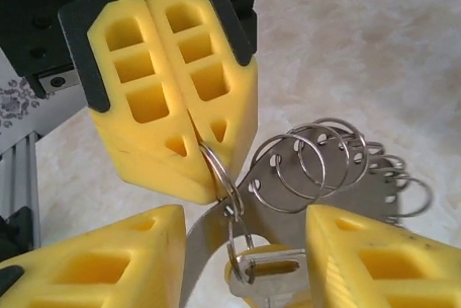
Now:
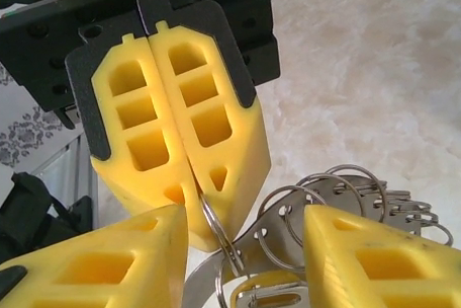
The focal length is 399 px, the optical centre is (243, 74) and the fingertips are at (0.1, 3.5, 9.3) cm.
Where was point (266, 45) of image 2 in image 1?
[246, 19]
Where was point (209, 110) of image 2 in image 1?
[207, 67]
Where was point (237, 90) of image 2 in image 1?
[234, 49]
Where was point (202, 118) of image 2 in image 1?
[201, 74]
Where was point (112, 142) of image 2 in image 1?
[111, 95]
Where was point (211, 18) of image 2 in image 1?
out of view
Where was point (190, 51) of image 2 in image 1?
[187, 11]
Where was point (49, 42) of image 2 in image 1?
out of view
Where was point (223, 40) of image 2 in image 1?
[220, 2]
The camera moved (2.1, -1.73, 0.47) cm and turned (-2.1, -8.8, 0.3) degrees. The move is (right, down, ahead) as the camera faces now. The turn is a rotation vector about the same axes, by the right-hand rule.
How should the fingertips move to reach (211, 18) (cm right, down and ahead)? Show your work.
Match in image 1: out of view, so can't triangulate
Depth by eye ~ 13.2 cm
Right of the camera = (x - centre x) * depth / focal length = (211 - 243) * 13.2 / 399 = -1.1 cm
Down from the camera = (y - centre y) * depth / focal length = (18 - 74) * 13.2 / 399 = -1.9 cm
Offset = (right, down, depth) - fingertips = (-1.1, -1.9, 13.2) - (0.1, 3.5, 9.3) = (-1.2, -5.4, 3.9) cm
Between the fingers? no
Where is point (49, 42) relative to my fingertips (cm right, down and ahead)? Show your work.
Match in image 1: out of view, so can't triangulate
Depth by eye ~ 14.0 cm
Right of the camera = (x - centre x) * depth / focal length = (49 - 243) * 14.0 / 399 = -6.8 cm
Down from the camera = (y - centre y) * depth / focal length = (42 - 74) * 14.0 / 399 = -1.1 cm
Offset = (right, down, depth) - fingertips = (-6.8, -1.1, 14.0) - (0.1, 3.5, 9.3) = (-6.9, -4.6, 4.7) cm
Between the fingers? no
